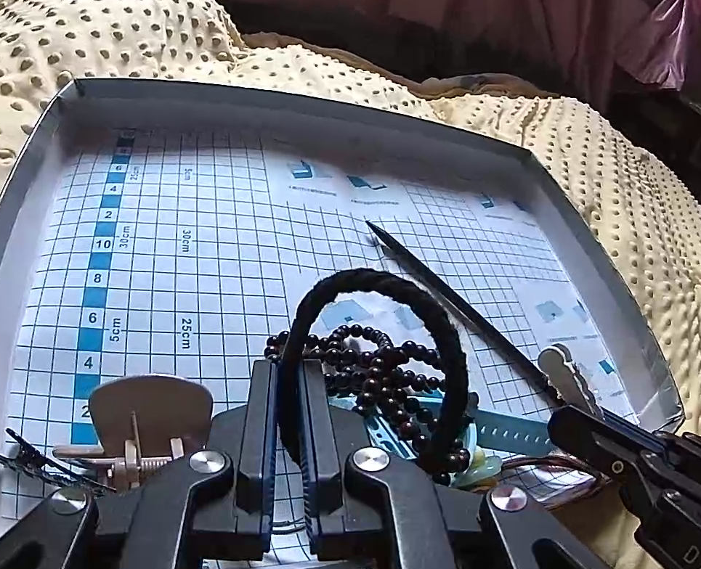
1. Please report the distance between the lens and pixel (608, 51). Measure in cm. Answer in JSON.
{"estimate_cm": 89.4}
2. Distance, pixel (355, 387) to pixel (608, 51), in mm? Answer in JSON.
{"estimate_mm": 1185}
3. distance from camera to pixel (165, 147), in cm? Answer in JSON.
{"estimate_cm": 23.6}
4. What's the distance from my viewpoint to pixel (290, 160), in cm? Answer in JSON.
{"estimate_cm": 26.3}
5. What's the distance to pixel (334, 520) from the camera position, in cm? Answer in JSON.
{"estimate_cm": 6.9}
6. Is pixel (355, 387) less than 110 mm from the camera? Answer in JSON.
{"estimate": false}
